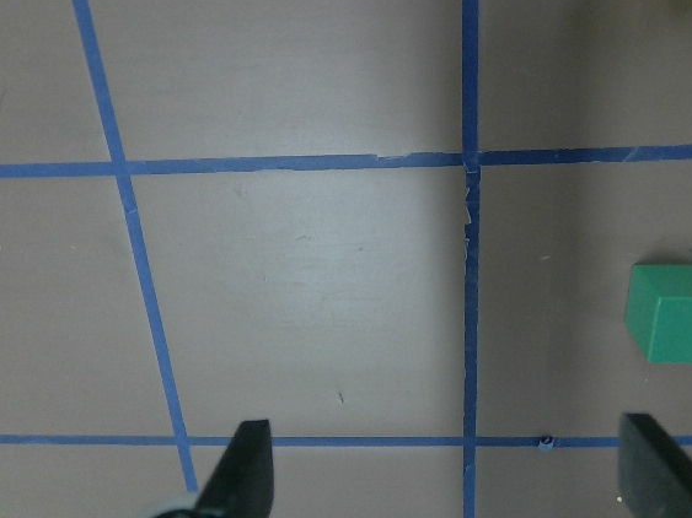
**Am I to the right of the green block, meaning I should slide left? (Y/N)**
N

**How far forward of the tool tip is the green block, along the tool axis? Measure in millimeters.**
about 198 mm

